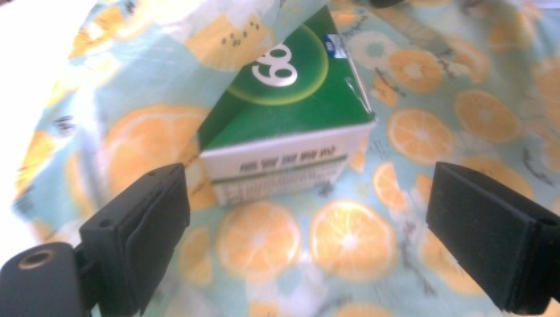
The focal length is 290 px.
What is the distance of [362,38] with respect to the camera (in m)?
0.244

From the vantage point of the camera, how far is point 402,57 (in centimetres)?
24.1

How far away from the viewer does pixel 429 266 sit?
0.562 ft

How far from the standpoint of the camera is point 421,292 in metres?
0.164

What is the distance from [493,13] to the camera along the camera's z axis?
0.265 metres

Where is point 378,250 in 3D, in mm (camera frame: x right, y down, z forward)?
(59, 55, 173)

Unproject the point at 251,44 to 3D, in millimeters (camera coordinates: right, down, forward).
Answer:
(-12, -48, 121)

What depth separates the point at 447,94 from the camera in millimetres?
229

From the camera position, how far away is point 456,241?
8.2cm

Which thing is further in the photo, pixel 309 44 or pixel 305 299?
pixel 305 299

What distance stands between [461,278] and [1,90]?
32.8cm

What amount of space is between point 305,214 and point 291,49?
0.317ft

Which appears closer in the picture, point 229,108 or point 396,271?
point 229,108

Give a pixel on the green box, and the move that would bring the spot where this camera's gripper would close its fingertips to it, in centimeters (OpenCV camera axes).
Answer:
(284, 112), offset (-0.8, -2.7, 0.6)

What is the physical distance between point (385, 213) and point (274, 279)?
0.266ft

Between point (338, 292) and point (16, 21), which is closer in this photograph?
point (338, 292)

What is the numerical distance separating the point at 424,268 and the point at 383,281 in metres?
0.028

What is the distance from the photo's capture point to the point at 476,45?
0.253 m
